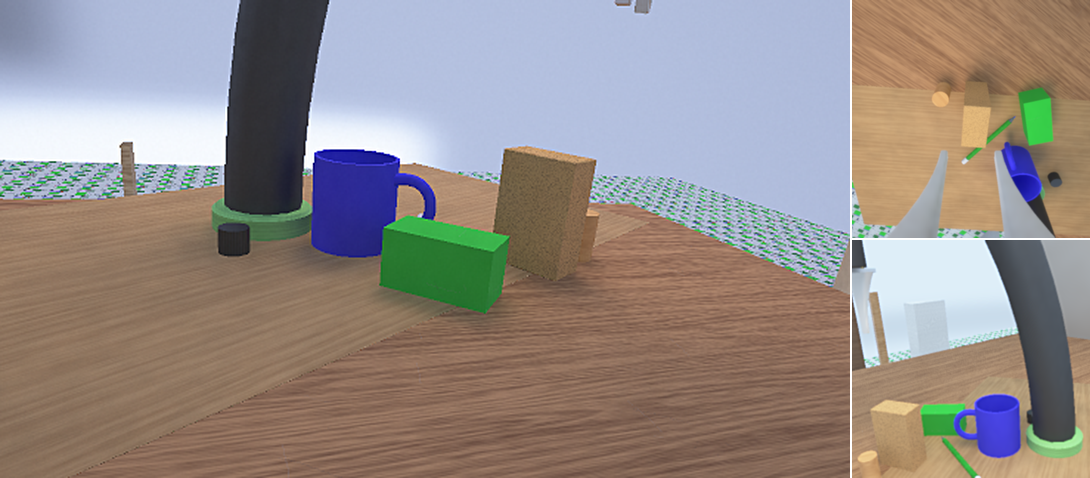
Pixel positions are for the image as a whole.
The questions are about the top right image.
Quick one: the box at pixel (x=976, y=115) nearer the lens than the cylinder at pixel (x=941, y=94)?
yes
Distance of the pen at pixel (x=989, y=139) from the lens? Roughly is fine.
Roughly 40 centimeters.
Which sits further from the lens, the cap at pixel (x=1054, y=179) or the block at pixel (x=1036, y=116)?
The farther one is the cap.
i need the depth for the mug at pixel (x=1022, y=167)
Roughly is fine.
Roughly 37 centimeters.
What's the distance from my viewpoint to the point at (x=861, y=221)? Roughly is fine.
Close to 190 centimeters.
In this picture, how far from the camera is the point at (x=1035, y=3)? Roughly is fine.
Approximately 30 centimeters.
